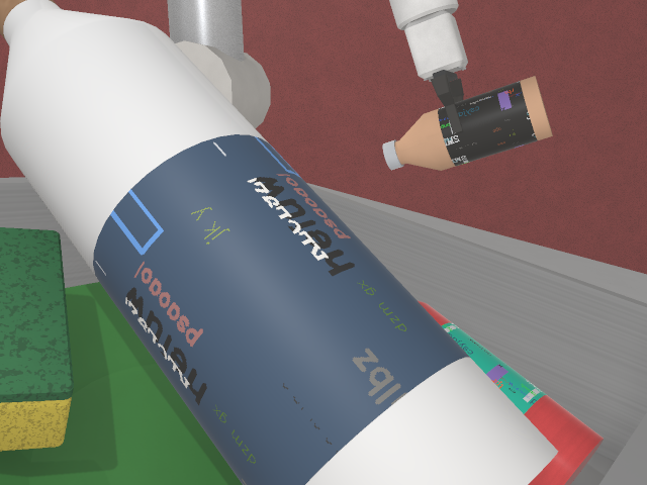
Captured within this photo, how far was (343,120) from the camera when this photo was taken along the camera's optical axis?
2.667 metres

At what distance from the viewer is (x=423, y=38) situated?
690 millimetres

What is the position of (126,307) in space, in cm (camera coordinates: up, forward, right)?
(-2.3, 24.8, -7.1)

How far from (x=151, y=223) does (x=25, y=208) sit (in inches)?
10.09

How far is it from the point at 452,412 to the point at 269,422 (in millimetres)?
55

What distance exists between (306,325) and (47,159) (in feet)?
0.414

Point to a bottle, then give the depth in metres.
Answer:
(480,126), 0.684 metres

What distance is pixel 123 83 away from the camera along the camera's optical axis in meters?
0.260

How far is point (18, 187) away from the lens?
0.443 m

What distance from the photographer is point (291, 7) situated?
257.8 centimetres

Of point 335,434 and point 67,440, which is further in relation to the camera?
point 67,440

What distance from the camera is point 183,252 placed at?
22.9cm

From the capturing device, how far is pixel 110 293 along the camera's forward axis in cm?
25.7

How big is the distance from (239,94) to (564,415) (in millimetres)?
483

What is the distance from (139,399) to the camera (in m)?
0.308

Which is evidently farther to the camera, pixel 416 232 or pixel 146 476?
pixel 416 232

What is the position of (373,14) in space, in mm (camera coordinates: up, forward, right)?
(848, 2566, 186)

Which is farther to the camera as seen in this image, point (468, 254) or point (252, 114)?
point (252, 114)
